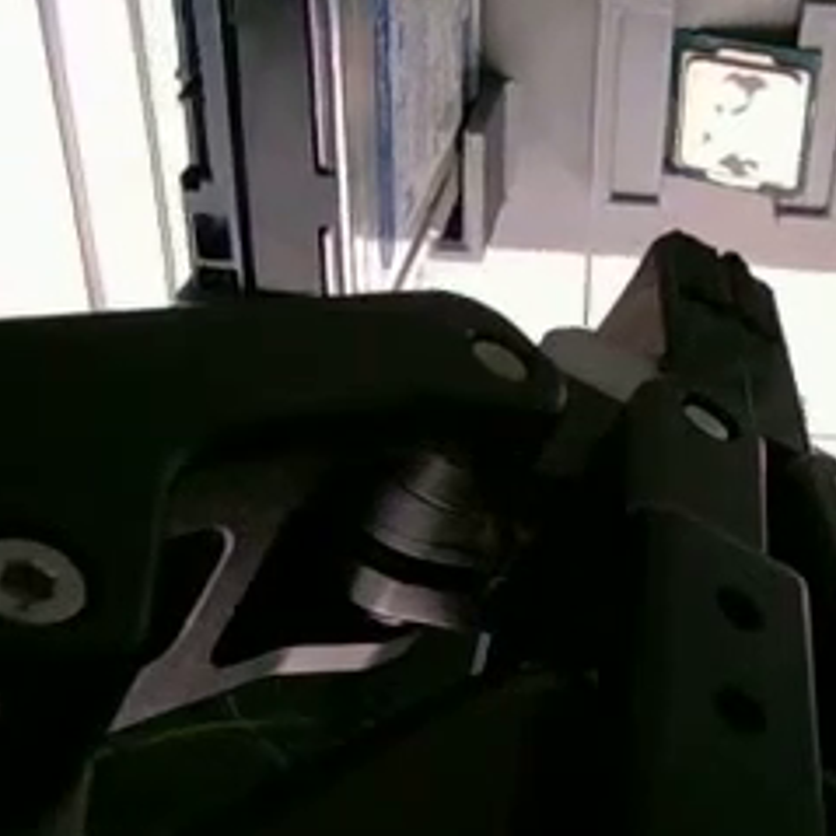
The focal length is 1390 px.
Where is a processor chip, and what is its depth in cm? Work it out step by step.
Position in the image: (743, 96)
Edge pixels: (734, 188), (749, 45)
Size in the image = sqrt((749 - 734)^2 + (188 - 45)^2) = 144 px
True size ≈ 3.5 cm
Distance = focal length * true size / size in the image = 1390 * 3.5 / 144 = 33.8 cm
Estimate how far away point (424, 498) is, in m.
0.111
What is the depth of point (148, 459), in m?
0.085
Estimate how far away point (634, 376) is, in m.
0.135
